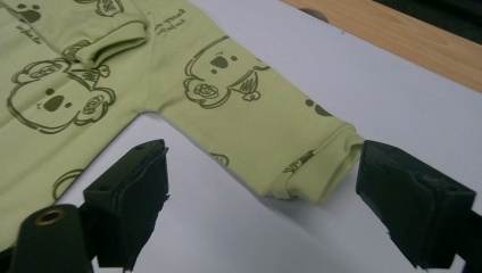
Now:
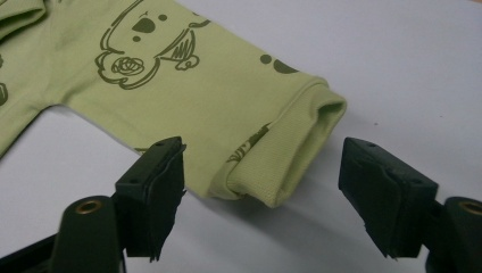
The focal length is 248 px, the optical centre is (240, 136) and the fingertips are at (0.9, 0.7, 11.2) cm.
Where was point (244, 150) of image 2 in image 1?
[297, 166]
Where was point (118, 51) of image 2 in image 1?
[200, 79]
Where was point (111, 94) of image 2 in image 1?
[194, 110]
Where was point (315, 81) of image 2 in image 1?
[348, 126]
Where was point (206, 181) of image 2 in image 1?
[264, 184]
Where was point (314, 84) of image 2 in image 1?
[347, 128]
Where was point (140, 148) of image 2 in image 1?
[214, 153]
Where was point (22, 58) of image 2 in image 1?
[125, 72]
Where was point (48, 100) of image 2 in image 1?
[148, 107]
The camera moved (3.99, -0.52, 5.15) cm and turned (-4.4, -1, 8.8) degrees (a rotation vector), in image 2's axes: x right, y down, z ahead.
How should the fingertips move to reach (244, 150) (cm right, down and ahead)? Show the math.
In image 1: (297, 166)
Lens distortion: small
Corrected for the turn = (297, 166) rotated by (4.4, 1, -8.8) degrees = (304, 138)
Parallax in x = 304 - 244 = 60 px
Pixels from centre = 304 - 240 = 64 px
Depth = (focal length × move right - pixels from centre × move ahead) / parallax = (248 × 3.99 - 64 × 5.15) / 60 = (989.52 - 329.6) / 60 = 659.92 / 60 = 11.0 cm
Right of the camera = (x - centre x) × depth / focal length = (244 - 240) × 11.0 / 248 = 0.2 cm
Down from the camera = (y - centre y) × depth / focal length = (150 - 136) × 11.0 / 248 = 0.6 cm
From the fingertips = (right, down, depth) - fingertips = (0.2, 0.6, 11.0) - (0.9, 0.7, 11.2) = (-0.7, -0.1, -0.2) cm
Between the fingers? yes
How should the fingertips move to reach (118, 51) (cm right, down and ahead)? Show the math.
In image 1: (200, 79)
Lens distortion: small
Corrected for the turn = (200, 79) rotated by (4.4, 1, -8.8) degrees = (194, 65)
Parallax in x = 194 - 118 = 76 px
Pixels from centre = 194 - 240 = -46 px
Depth = (focal length × move right - pixels from centre × move ahead) / parallax = (248 × 3.99 - (-46) × 5.15) / 76 = (989.52 - (-236.9)) / 76 = 1226.42 / 76 = 16.1 cm
Right of the camera = (x - centre x) × depth / focal length = (118 - 240) × 16.1 / 248 = -7.9 cm
Down from the camera = (y - centre y) × depth / focal length = (51 - 136) × 16.1 / 248 = -5.5 cm
From the fingertips = (right, down, depth) - fingertips = (-7.9, -5.5, 16.1) - (0.9, 0.7, 11.2) = (-8.8, -6.2, 4.9) cm
Between the fingers? no
